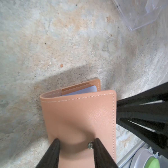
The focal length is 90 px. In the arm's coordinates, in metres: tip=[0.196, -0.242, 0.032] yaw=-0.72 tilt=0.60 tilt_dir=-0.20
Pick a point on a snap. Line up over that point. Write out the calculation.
Snap: pixel (90, 145)
Going straight down, the gripper lands at: (75, 143)
Gap right in the image ≈ 0.011 m
Gap up in the image ≈ 0.001 m
Image right, in the arm's axes = (cos(yaw), sin(yaw)) = (cos(-0.72), sin(-0.72)) = (0.752, -0.659)
Image up, in the arm's axes = (-sin(yaw), cos(yaw)) = (0.659, 0.752)
Move = gap right * image right + gap up * image up = 0.011 * (0.752, -0.659) + 0.001 * (0.659, 0.752) = (0.009, -0.006) m
New position = tip + move = (0.196, -0.242) + (0.009, -0.006) = (0.205, -0.248) m
Length of the move = sqrt(0.009^2 + (-0.006)^2) = 0.011 m
Already lined up (within 0.02 m)? 0.011 < 0.02, so yes
